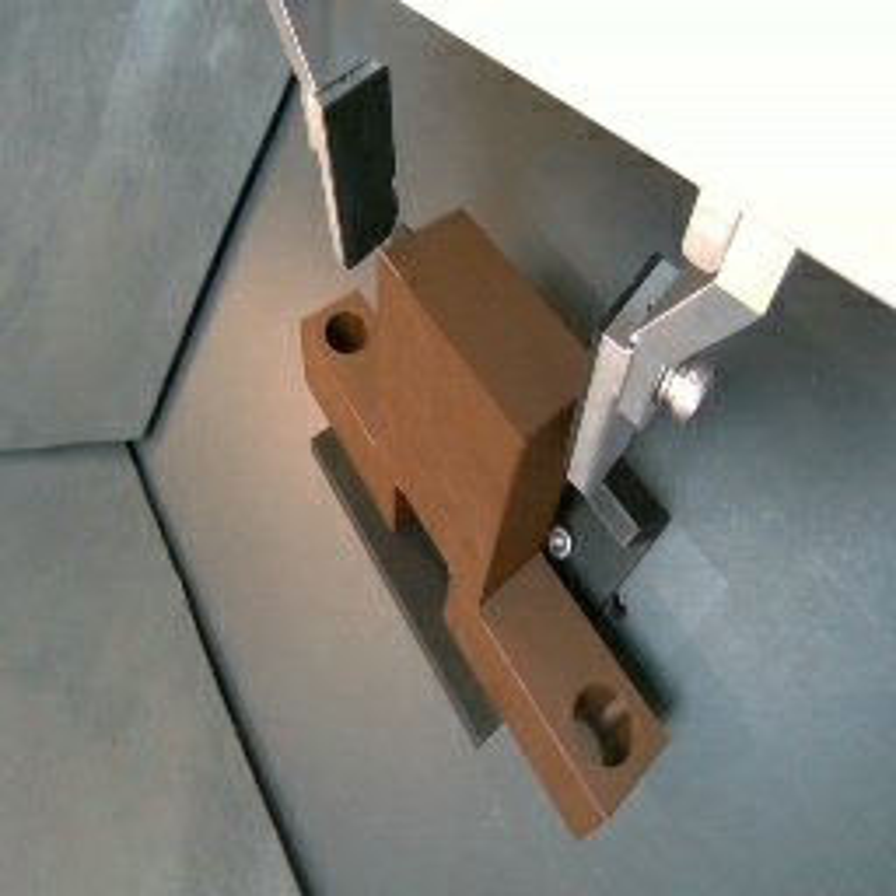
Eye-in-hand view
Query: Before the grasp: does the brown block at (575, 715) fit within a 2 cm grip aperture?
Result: no
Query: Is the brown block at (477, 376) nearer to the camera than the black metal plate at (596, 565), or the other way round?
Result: brown block
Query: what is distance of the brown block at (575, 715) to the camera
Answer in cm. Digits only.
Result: 19.7
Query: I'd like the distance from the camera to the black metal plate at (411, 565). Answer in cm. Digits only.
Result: 22.0
